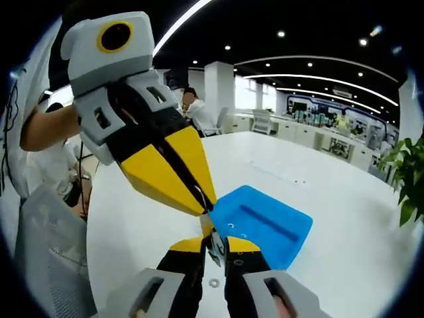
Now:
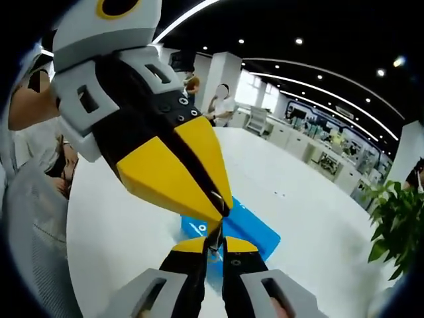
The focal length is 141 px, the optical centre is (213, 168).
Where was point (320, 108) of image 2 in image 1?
[318, 96]
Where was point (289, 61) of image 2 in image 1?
[278, 57]
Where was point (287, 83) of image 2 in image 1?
[281, 78]
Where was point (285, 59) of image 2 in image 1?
[273, 56]
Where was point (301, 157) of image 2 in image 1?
[311, 147]
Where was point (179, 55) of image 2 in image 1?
[172, 73]
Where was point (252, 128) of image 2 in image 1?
[258, 130]
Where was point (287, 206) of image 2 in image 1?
[309, 191]
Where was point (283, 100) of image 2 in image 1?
[282, 97]
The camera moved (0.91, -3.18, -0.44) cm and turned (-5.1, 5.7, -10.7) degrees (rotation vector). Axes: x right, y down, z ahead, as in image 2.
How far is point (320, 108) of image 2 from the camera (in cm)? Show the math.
Match in image 1: (318, 96)
Lens distortion: too large to triangulate
Depth ≈ 391.5 cm
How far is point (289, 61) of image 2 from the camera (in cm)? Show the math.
Match in image 1: (278, 57)
Lens distortion: too large to triangulate
Depth ≈ 232.7 cm
